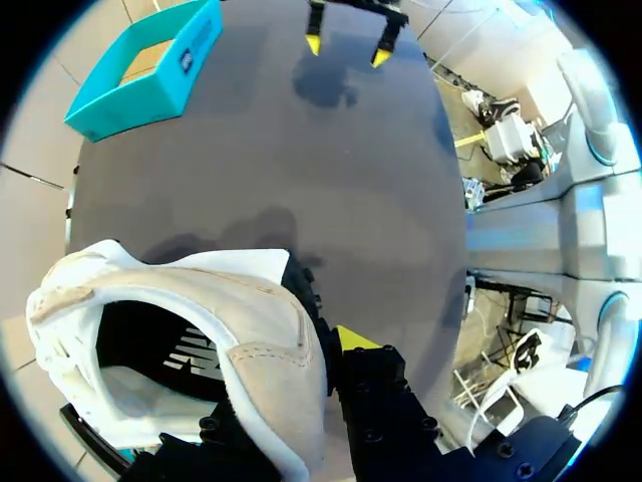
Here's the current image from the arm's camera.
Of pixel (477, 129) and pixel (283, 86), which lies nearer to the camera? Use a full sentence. Comparing pixel (477, 129) and pixel (283, 86), the smaller distance from the camera belongs to pixel (283, 86).
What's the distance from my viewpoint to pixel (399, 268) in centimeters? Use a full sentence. Relative to the camera, pixel (399, 268) sits at a depth of 38.2 cm.
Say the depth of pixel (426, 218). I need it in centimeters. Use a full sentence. Relative to the camera, pixel (426, 218) sits at a depth of 39.9 cm.
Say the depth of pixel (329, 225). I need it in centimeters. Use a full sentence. Along the camera's viewing axis, pixel (329, 225) is 35.6 cm out.
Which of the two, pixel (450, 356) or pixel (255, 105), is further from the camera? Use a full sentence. Given pixel (450, 356) and pixel (255, 105), the farther one from the lens is pixel (450, 356).
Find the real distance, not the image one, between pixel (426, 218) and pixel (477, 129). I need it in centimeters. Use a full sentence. As the crow flies, pixel (426, 218) to pixel (477, 129) is 214.4 cm.
